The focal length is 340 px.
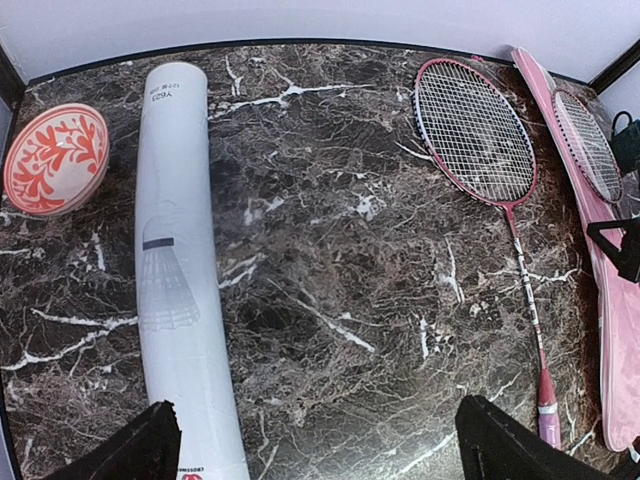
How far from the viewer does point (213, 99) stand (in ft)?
1.150

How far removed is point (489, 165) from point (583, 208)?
0.617ft

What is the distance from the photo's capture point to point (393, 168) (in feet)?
1.197

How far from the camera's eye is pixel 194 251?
0.789 feet

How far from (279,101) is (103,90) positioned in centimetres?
21.6

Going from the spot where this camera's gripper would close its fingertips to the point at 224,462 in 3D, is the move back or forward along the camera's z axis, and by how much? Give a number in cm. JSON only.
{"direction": "forward", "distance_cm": 10.3}

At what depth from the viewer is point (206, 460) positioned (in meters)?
0.191

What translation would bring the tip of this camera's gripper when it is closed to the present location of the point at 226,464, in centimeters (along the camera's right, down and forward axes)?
(-6.1, 9.9, 10.4)

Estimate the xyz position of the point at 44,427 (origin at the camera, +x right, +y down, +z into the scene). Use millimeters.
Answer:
(-247, 172, 217)

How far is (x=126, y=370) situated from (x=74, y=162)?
21.0 centimetres

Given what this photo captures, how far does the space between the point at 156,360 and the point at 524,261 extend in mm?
401

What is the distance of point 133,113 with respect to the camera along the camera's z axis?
1.076 ft

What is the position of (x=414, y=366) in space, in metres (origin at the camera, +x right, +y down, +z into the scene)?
(0.098, 0.119, 0.302)

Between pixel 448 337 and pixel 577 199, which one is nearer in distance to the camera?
pixel 448 337

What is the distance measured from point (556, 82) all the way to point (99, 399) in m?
0.879

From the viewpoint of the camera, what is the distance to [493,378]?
0.312 m

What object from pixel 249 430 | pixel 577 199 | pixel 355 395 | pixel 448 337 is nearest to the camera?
pixel 249 430

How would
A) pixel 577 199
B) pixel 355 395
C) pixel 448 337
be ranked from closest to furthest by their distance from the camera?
pixel 355 395, pixel 448 337, pixel 577 199

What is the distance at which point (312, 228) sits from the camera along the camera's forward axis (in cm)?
32.5

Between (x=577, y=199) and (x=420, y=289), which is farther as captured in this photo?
(x=577, y=199)

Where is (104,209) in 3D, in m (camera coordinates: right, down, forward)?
(-0.201, -0.031, 0.292)

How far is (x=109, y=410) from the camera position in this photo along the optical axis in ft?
0.783

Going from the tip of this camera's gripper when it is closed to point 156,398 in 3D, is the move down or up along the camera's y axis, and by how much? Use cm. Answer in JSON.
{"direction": "down", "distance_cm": 5.4}

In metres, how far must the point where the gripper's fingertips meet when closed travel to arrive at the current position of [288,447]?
0.209

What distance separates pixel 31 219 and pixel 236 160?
9.05 inches

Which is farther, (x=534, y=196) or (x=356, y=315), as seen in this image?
(x=534, y=196)

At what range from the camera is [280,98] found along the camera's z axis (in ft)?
1.202
